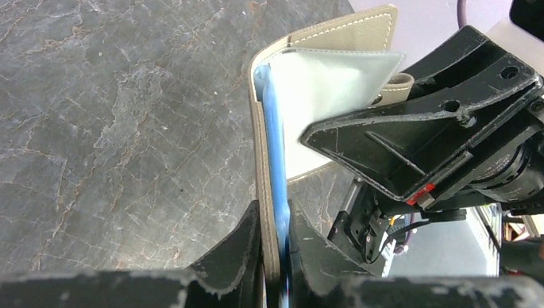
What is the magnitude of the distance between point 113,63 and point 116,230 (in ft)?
0.438

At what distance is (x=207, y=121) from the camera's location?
33.4 centimetres

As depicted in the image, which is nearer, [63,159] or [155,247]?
[63,159]

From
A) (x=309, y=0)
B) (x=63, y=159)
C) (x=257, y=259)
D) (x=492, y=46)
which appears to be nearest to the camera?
(x=257, y=259)

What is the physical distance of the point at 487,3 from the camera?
0.556 meters

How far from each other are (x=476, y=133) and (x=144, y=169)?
235 millimetres

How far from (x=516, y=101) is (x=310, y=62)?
113 mm

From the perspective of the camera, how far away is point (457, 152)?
0.608 feet

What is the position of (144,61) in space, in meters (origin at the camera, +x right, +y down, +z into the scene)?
(-0.110, -0.080, 0.303)

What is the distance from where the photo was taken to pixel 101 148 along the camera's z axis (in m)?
0.259

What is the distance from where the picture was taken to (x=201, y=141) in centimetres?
32.3

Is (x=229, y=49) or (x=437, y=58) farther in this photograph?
(x=229, y=49)

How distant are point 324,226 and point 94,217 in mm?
263

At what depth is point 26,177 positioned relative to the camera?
0.729ft

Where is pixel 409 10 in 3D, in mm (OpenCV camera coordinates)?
(248, -258, 617)

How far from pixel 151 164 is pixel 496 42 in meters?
0.260

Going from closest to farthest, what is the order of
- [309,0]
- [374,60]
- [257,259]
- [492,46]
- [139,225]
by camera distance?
[257,259] → [374,60] → [492,46] → [139,225] → [309,0]

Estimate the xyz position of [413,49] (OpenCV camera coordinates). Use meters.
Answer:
(0.270, -0.199, 0.652)

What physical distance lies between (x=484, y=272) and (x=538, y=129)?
30.58 inches

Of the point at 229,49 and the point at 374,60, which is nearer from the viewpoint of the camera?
the point at 374,60

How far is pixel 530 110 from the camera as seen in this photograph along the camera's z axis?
17.5cm

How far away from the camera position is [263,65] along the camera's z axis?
128 mm

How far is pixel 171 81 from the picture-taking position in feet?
1.039
